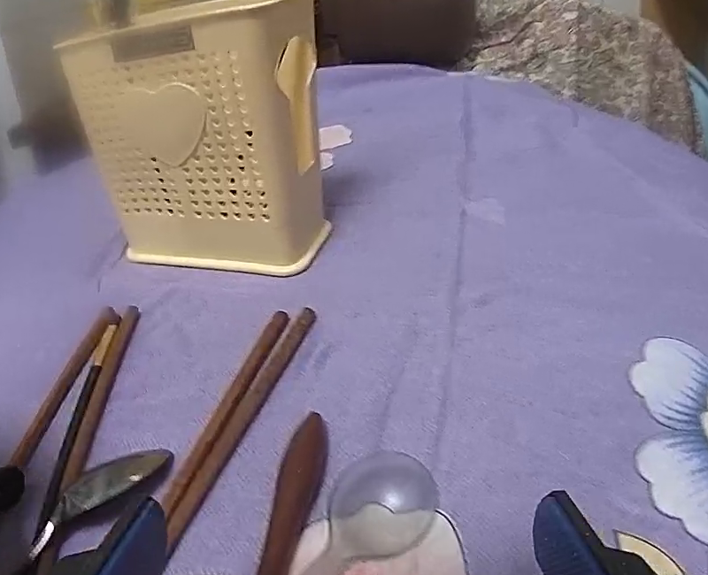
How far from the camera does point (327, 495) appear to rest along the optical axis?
0.190 m

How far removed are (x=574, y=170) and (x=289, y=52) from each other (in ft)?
0.823

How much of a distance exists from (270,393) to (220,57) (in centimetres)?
16.0

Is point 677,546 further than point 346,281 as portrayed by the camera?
No

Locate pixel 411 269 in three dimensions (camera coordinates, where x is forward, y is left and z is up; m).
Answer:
(0.306, -0.033, 0.010)

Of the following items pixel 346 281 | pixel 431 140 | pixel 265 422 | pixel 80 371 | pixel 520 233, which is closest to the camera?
pixel 265 422

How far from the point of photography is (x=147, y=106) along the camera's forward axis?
0.872 ft

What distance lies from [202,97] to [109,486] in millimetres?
187

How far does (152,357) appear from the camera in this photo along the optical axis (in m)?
0.262

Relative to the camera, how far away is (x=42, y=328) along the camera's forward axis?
11.42 inches

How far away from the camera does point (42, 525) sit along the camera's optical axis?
179 millimetres

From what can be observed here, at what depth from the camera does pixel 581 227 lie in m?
0.330

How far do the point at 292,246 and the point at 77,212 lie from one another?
232mm

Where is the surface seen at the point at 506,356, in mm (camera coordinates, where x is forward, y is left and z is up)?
(244, -71, -31)

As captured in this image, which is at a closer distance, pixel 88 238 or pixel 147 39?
pixel 147 39

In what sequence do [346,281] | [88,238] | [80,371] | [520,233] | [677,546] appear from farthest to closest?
[88,238] > [520,233] > [346,281] > [80,371] > [677,546]

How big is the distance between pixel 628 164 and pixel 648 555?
0.343 metres

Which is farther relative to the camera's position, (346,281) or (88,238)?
(88,238)

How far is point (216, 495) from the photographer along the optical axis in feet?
0.636

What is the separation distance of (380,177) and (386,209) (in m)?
0.051

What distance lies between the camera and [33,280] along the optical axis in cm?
33.7

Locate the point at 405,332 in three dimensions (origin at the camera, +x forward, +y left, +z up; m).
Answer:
(0.264, -0.025, -0.022)

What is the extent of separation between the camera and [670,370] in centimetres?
22.6
